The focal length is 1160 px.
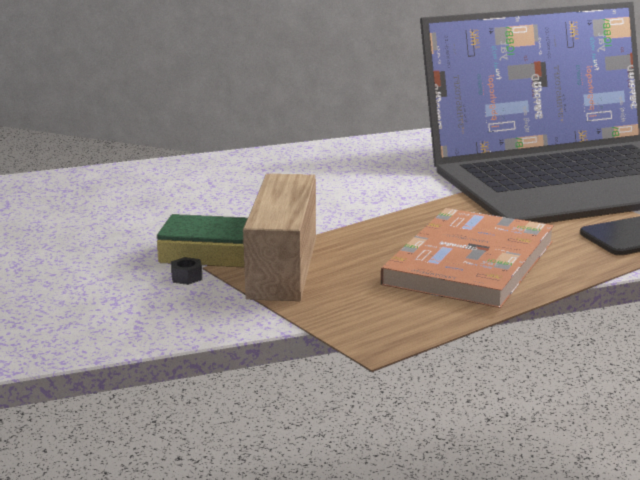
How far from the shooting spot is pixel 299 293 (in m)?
1.18

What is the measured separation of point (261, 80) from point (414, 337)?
9.590ft

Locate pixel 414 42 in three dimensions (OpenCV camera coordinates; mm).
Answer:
(300, -627, 3675)

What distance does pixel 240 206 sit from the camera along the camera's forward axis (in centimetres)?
144.5

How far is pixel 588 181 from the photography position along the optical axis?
1479 millimetres

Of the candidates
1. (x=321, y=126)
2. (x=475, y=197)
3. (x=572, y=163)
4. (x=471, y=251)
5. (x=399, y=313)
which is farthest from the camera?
(x=321, y=126)

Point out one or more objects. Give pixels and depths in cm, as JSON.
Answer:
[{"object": "laptop", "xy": [537, 109], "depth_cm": 158.3}, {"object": "block", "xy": [280, 237], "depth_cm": 115.9}]

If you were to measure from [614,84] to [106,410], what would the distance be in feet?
4.54

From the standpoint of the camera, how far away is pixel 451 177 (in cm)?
150.2

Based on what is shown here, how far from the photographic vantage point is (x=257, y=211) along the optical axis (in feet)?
3.94

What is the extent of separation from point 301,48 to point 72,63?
93.3cm

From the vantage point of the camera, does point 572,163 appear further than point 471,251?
Yes

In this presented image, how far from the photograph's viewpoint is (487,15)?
5.100 ft

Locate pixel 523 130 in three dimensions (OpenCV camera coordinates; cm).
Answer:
(27.7, -14.9, 157.9)

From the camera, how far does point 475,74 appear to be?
1553 millimetres

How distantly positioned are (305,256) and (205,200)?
287 mm

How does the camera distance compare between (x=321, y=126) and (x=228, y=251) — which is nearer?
(x=228, y=251)

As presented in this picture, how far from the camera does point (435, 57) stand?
1.53 metres
